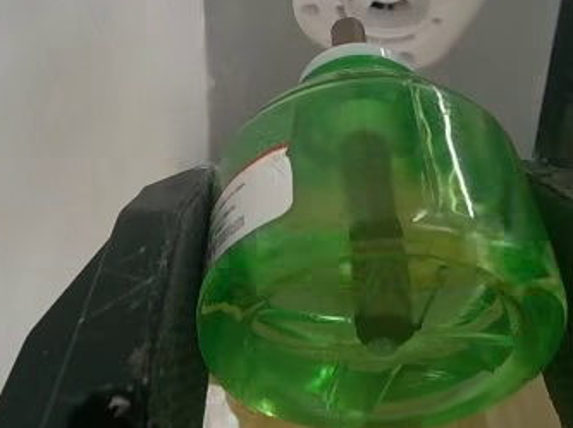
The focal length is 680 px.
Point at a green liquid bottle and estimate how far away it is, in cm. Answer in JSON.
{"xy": [382, 294], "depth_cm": 7.1}
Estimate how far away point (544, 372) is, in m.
0.083
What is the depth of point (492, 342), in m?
0.075
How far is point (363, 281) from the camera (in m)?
0.070
